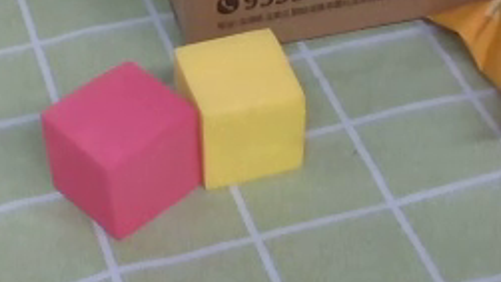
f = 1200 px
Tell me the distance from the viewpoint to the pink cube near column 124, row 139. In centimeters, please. About 38.9 cm from the camera.
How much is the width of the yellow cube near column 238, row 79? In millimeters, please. It's about 35 mm across.
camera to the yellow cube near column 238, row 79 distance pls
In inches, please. Approximately 16.0 in.
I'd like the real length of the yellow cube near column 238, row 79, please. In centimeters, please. Estimated 5.0 cm.
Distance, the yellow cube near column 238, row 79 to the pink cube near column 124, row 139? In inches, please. Roughly 1.8 in.
